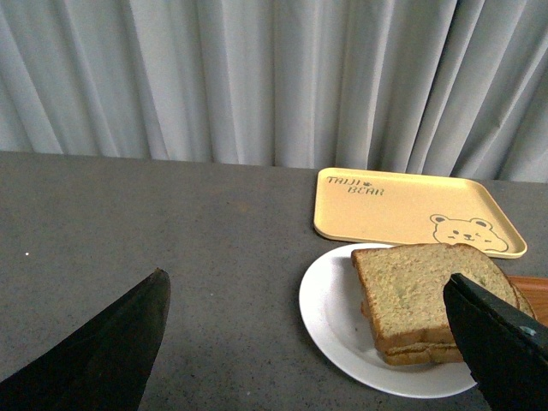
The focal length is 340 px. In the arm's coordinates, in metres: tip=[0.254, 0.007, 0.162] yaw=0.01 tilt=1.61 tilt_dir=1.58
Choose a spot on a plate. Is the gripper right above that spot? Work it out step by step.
Plate: at (330, 316)
Spot straight below the gripper: below the image
Error right in the image: about 0.060 m
Error up in the image: about 0.197 m
Image right, in the arm's axes = (cos(yaw), sin(yaw)) = (cos(0.01), sin(0.01)) = (1.000, 0.010)
Image up, in the arm's axes = (-sin(yaw), cos(yaw)) = (-0.010, 1.000)
Move = error right * image right + error up * image up = 0.060 * (1.000, 0.010) + 0.197 * (-0.010, 1.000) = (0.058, 0.198) m
New position = tip + move = (0.254, 0.007) + (0.058, 0.198) = (0.312, 0.205) m
Distance to move = sqrt(0.058^2 + 0.198^2) = 0.206 m
Lined up (within 0.02 m)? 0.206 >= 0.02, so no
